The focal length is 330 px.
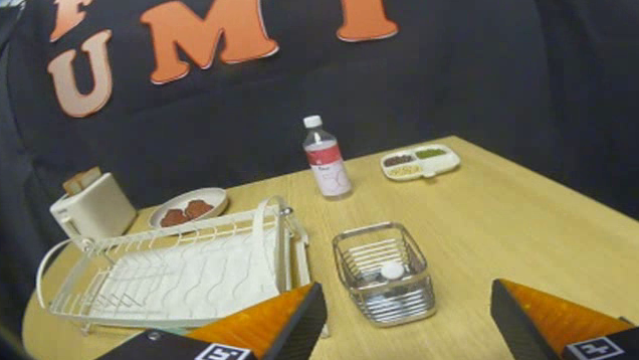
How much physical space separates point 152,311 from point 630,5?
108.5 cm

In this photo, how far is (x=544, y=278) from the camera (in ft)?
0.895

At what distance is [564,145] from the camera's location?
773mm

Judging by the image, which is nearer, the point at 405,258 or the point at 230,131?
the point at 405,258

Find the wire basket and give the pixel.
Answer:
(385, 289)

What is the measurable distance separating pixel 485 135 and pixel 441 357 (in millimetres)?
772

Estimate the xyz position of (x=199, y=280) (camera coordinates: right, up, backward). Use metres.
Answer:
(-0.185, -0.165, -0.447)

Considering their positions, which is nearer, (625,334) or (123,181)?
(625,334)

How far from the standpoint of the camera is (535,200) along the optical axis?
1.398ft

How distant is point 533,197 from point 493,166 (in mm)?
171

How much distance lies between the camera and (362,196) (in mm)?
614

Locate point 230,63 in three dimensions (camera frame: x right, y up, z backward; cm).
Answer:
(-23.3, 32.1, -75.1)

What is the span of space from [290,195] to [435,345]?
0.500 meters

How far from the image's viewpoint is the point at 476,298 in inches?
11.25

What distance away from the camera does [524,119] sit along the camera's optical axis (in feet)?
2.630

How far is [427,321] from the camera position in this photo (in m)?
0.278

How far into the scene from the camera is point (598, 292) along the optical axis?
0.219 m
